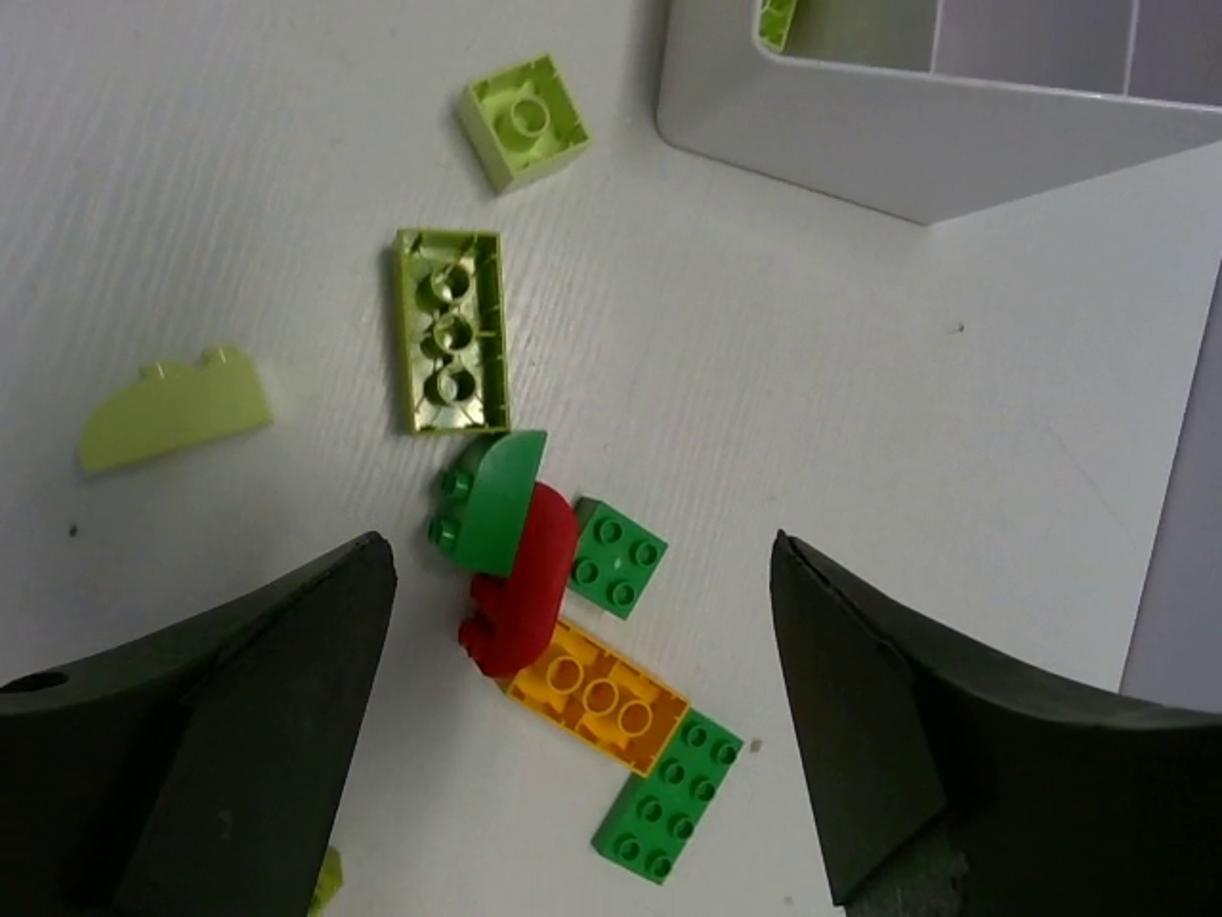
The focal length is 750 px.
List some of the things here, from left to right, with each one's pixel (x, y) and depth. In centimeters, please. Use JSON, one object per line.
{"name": "lime green toy brick", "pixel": [170, 407], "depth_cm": 19.9}
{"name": "green toy brick", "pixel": [449, 302], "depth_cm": 23.7}
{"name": "green curved toy brick", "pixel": [480, 524], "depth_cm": 23.2}
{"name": "red toy brick", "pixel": [512, 625], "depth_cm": 23.7}
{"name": "green toy brick", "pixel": [522, 121], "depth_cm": 25.3}
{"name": "orange toy brick", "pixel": [581, 684], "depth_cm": 26.0}
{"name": "green toy brick", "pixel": [615, 558], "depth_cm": 26.3}
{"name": "green toy brick", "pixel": [652, 820], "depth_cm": 28.1}
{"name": "white divided box", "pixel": [928, 111], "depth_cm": 23.1}

